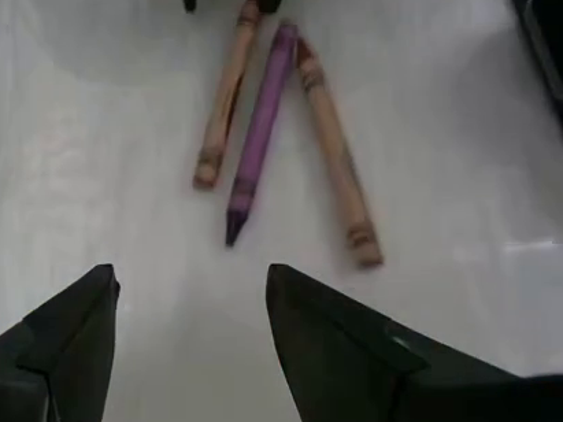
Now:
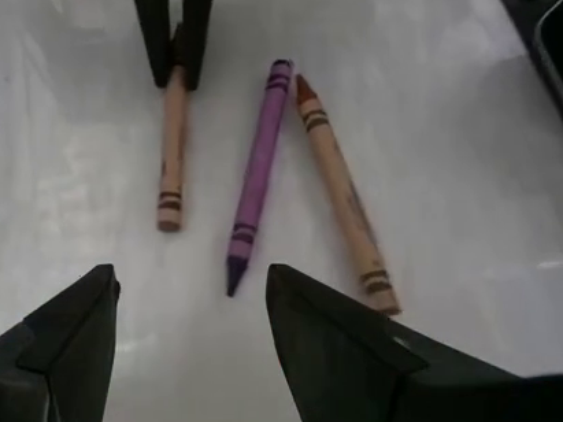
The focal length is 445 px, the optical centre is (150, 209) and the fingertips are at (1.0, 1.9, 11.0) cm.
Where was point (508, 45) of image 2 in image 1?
[500, 17]
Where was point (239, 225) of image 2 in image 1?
[240, 179]
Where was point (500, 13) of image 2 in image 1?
out of view
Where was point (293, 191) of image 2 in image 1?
[290, 148]
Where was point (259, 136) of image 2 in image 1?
[262, 96]
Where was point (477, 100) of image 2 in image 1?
[468, 73]
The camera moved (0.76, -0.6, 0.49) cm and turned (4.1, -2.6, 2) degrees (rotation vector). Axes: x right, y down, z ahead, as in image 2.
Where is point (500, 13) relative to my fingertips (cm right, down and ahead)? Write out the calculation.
Same point in image 1: out of view, so can't triangulate
Depth ≈ 17.8 cm
Right of the camera ≈ 14.2 cm
Down from the camera ≈ -8.0 cm
From the fingertips = (right, down, depth) - fingertips = (14.2, -8.0, 17.8) - (1.0, 1.9, 11.0) = (13.2, -9.9, 6.8) cm
Between the fingers? no
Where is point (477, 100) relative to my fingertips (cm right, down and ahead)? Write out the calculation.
Same point in image 1: (468, 73)
Lens distortion: small
Corrected for the turn = (468, 73) rotated by (-4.1, 2.6, -2) degrees = (488, 92)
Shift in x = 488 - 477 = 11 px
Pixels from centre = 488 - 150 = 338 px
Depth = (focal length · move right - pixels from centre · move ahead) / shift = (445 · 0.76 - 338 · 0.49) / 11 = (338.2 - 165.62) / 11 = 172.58 / 11 = 15.7 cm
Right of the camera ≈ 11.7 cm
Down from the camera ≈ -3.9 cm
From the fingertips = (right, down, depth) - fingertips = (11.7, -3.9, 15.7) - (1.0, 1.9, 11.0) = (10.7, -5.8, 4.7) cm
Between the fingers? no
